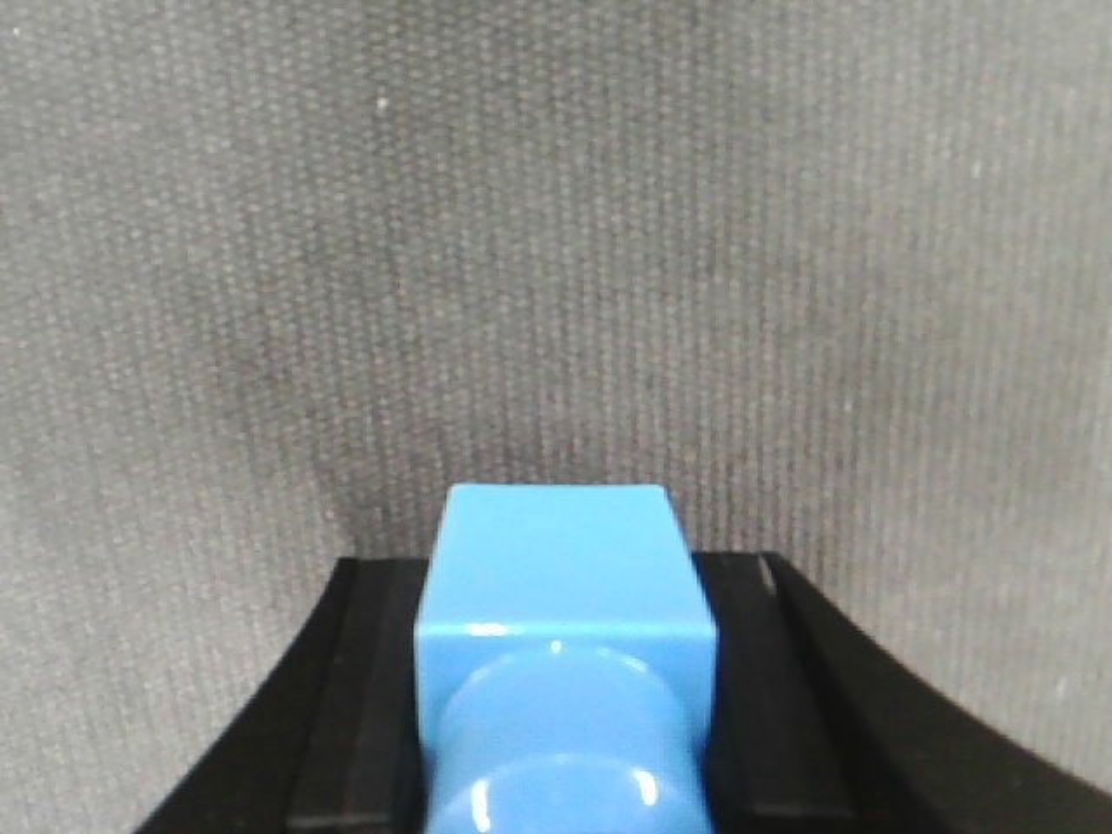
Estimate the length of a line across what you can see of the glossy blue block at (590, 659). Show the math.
Actual size: about 2.8 cm
Opposite edges: (416, 659), (714, 659)
Size in the image = 714 - 416 = 298 px
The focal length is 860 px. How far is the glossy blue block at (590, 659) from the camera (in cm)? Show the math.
Depth = focal length * actual size / size in the image = 860 * 2.8 / 298 = 8.1 cm
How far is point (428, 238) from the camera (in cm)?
12.3
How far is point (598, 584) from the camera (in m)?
0.087
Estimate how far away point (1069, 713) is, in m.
0.138
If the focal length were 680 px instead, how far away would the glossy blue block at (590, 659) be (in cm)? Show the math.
Depth = focal length * actual size / size in the image = 680 * 2.8 / 298 = 6.4 cm
